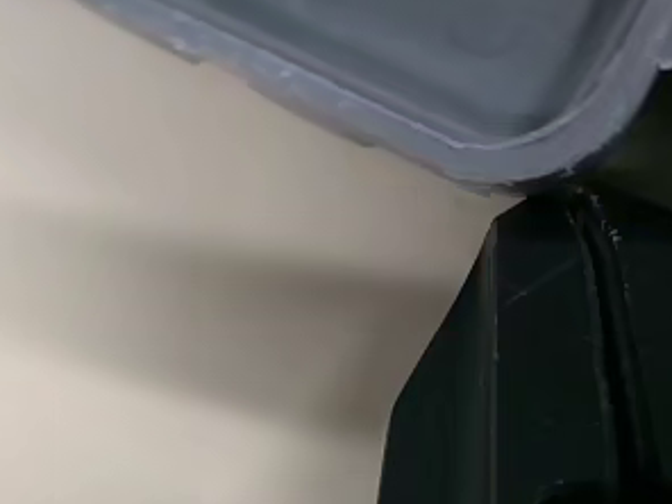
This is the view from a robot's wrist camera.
the spot at pixel 534,253 vs the spot at pixel 146,273, which is further away Answer: The spot at pixel 146,273 is farther.
What's the range from the camera to the spot at pixel 670,350? Answer in m. Answer: 0.064 m, roughly.
How far away from the viewer does the spot at pixel 196,502 sit? Answer in m. Answer: 0.105 m from the camera.
What's the extra depth of the spot at pixel 175,353 beyond the spot at pixel 593,64? Answer in m. Answer: 0.023 m.
